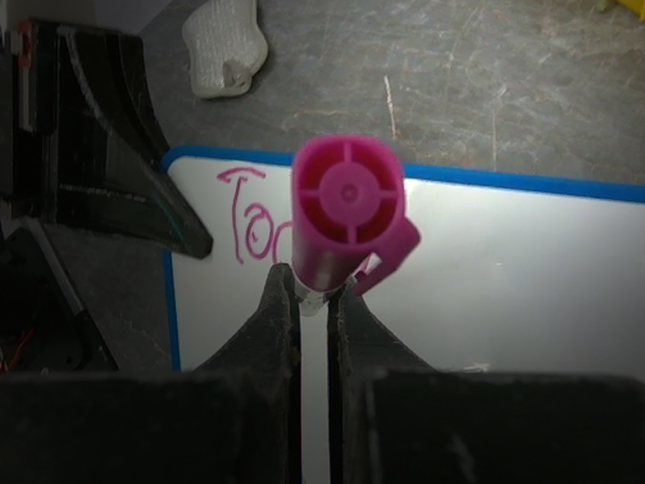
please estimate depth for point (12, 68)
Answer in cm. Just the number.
22.2
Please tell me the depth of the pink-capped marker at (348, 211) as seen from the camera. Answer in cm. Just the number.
6.0
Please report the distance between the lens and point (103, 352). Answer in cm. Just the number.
42.6
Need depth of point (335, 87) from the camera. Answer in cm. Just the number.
45.0
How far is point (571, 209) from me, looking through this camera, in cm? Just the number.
17.6
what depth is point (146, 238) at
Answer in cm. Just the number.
25.9
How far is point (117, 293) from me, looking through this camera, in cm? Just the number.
44.9
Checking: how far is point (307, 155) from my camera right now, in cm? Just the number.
6.1
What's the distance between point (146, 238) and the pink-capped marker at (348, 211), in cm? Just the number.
22.0
